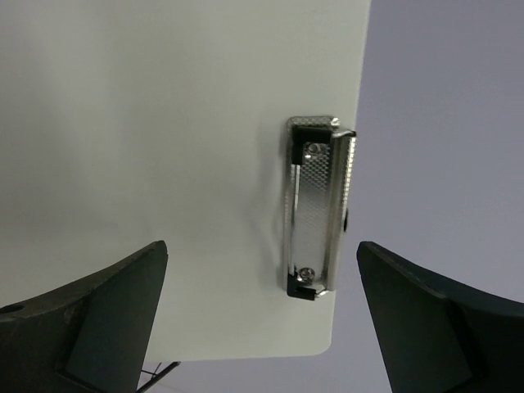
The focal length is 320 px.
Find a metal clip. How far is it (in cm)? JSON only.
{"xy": [320, 204], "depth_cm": 15.2}
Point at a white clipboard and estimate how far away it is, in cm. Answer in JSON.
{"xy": [164, 123], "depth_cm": 12.9}
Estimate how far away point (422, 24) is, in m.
0.19
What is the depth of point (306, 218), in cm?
15.7
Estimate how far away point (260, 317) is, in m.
0.19
